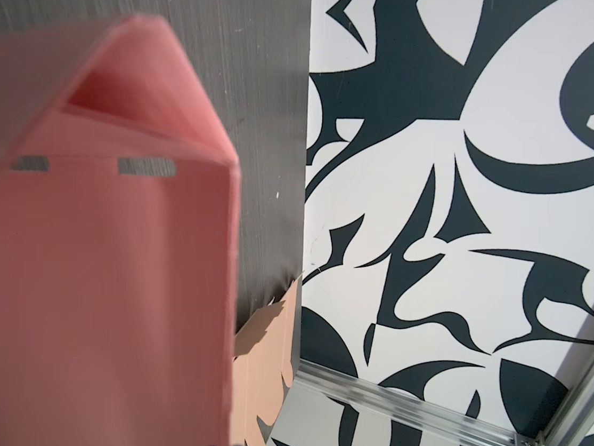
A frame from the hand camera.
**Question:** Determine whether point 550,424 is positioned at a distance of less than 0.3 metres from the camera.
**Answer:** No.

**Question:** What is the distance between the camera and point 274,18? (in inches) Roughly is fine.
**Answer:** Roughly 14 inches.

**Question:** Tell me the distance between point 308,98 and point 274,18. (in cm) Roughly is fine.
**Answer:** Roughly 14 centimetres.

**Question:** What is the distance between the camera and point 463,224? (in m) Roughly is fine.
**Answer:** Roughly 0.55 metres.

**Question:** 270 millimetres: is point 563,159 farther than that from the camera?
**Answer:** Yes.

